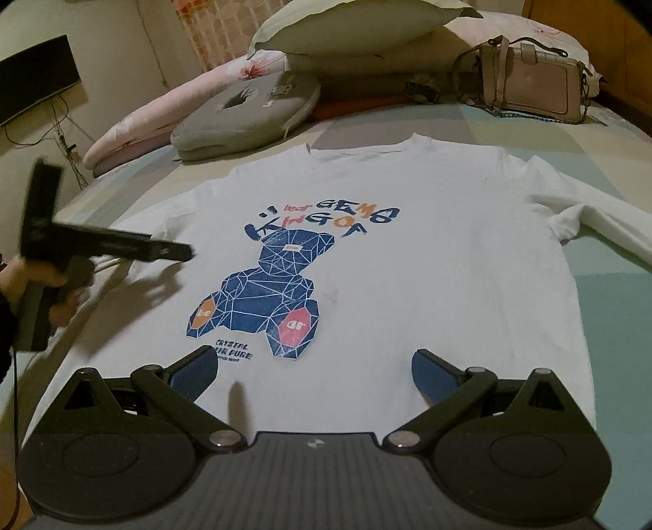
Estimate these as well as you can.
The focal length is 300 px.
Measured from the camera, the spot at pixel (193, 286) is 10.0 inches away.
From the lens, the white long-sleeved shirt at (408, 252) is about 8.4 inches away.
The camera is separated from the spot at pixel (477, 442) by 2.0 inches.
